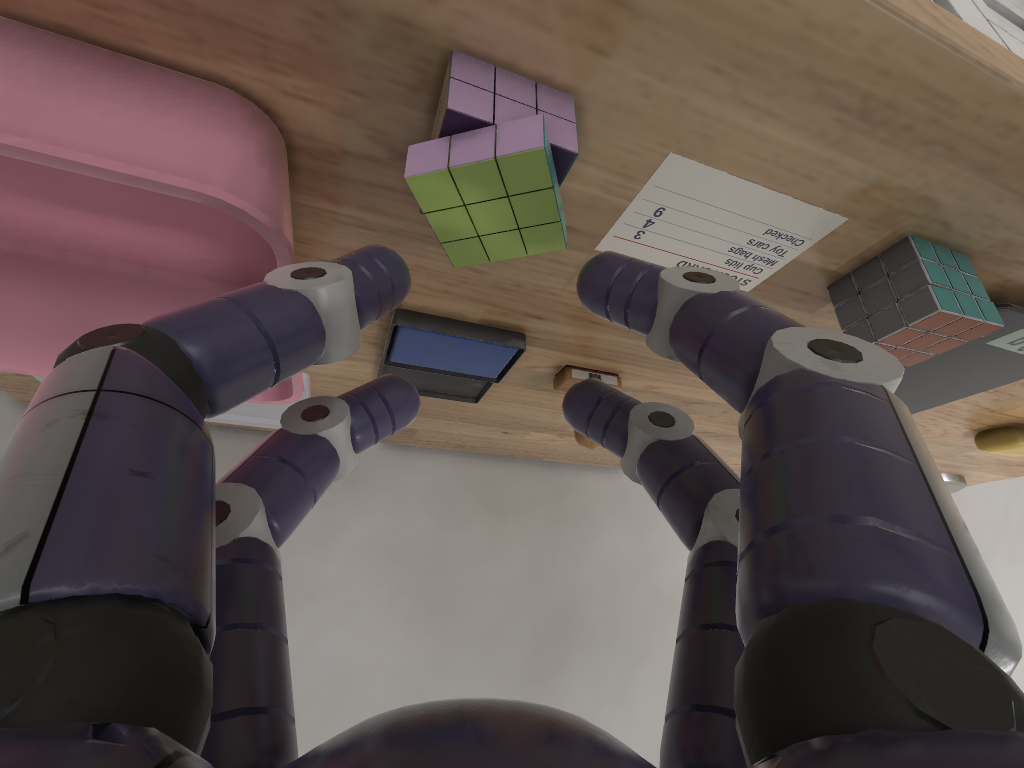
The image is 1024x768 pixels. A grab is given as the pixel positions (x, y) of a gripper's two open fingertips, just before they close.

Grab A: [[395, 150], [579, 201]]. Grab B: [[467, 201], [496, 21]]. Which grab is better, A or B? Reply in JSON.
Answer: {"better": "A", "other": "finger_hits_object"}

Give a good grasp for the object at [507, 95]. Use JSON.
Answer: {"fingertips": [[390, 151], [593, 158]]}

